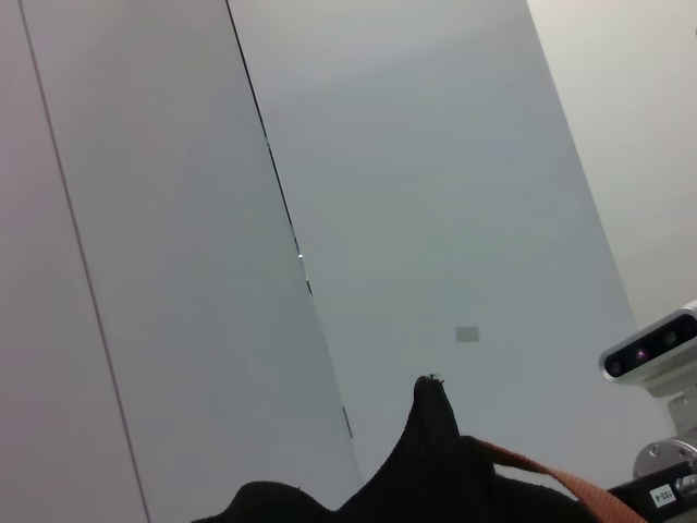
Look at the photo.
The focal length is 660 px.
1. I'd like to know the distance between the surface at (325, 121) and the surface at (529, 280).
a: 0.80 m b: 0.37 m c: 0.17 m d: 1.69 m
b: 0.37 m
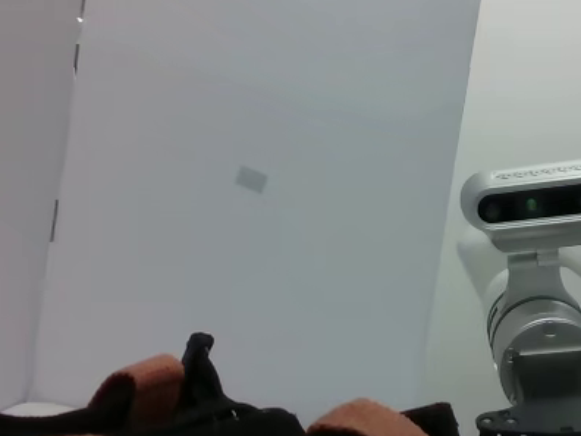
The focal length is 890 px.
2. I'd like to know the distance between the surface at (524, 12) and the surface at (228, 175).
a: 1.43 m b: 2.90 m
a: 1.43 m
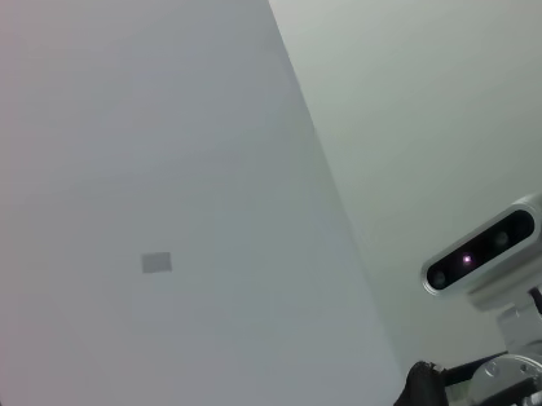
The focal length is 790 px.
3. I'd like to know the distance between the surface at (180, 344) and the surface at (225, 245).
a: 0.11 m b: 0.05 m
a: 0.11 m
